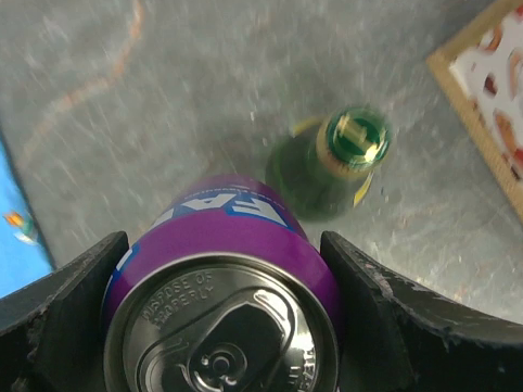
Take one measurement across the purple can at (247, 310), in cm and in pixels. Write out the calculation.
Physical size ~ 5.6 cm
Opposite edges: (104, 310), (341, 310)
Size in pixels = 341 - 104 = 237 px
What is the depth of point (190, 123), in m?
0.356
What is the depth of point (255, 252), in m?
0.093
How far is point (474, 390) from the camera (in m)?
0.055
